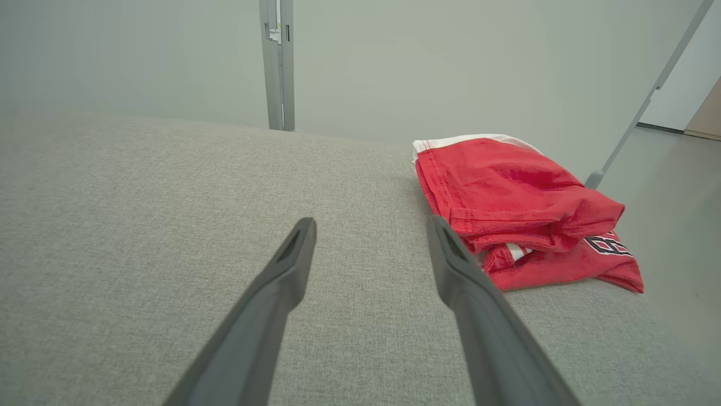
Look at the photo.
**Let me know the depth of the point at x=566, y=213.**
224 mm.

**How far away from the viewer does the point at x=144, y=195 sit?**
274 mm.

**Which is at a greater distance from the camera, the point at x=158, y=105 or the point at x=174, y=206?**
The point at x=158, y=105.

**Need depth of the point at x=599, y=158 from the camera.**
792 mm.

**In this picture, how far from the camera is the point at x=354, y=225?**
277 mm.

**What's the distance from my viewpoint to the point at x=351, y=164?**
380 mm.

